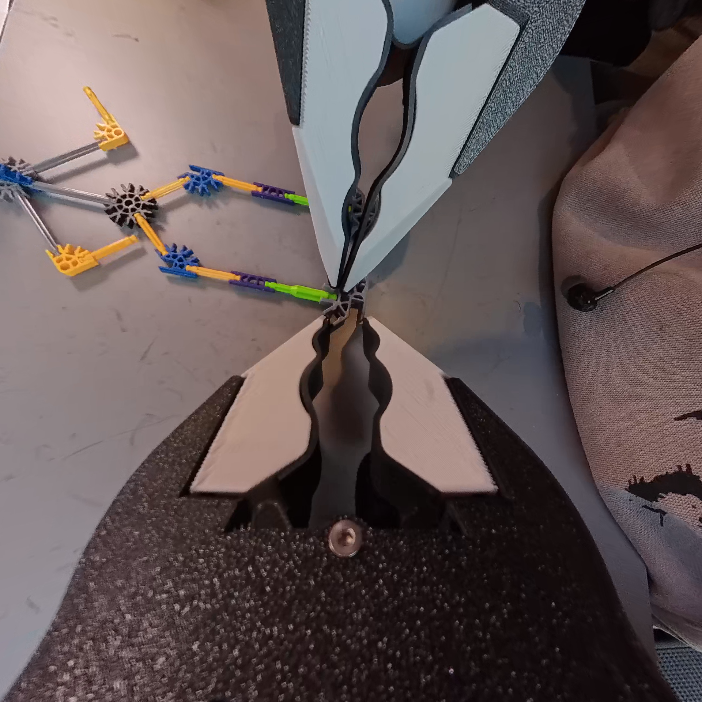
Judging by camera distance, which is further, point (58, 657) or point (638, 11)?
point (638, 11)

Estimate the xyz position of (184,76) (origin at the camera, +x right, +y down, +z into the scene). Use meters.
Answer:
(-0.096, -0.159, 0.170)

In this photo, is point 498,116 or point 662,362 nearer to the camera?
point 498,116

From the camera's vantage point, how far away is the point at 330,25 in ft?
0.29

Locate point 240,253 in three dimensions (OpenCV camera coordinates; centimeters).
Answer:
(-5.8, -5.2, 15.6)

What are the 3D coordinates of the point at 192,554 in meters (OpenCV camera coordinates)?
(-0.027, 0.034, 0.050)

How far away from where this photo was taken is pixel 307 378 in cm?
9.6

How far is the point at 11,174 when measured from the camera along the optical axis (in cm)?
13.7

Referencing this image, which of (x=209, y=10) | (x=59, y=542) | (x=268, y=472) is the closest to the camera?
(x=268, y=472)

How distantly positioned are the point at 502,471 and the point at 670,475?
11.6 centimetres

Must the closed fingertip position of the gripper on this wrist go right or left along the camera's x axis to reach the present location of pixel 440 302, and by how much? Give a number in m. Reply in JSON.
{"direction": "right", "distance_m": 0.052}

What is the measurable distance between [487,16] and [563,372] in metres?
0.17

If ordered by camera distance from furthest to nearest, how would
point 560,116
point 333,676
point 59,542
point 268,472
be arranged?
point 560,116
point 59,542
point 268,472
point 333,676

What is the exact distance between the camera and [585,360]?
155 mm

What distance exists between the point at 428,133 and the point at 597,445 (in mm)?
163

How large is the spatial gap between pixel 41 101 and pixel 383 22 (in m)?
0.18

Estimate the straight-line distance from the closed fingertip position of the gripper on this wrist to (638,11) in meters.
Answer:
0.33

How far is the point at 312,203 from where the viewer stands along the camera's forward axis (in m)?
0.12

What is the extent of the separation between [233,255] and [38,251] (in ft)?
0.28

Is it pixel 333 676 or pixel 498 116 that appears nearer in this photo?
pixel 333 676

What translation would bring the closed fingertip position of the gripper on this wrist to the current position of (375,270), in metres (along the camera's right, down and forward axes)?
(0.014, -0.031, 0.014)

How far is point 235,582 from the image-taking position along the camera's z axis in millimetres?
46

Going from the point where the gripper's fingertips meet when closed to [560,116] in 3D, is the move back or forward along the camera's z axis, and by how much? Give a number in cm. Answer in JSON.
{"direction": "forward", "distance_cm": 6.2}

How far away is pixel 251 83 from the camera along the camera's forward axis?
0.18 m

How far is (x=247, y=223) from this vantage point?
0.16 meters

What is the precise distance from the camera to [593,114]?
0.22 m

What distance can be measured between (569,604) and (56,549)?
0.17 metres
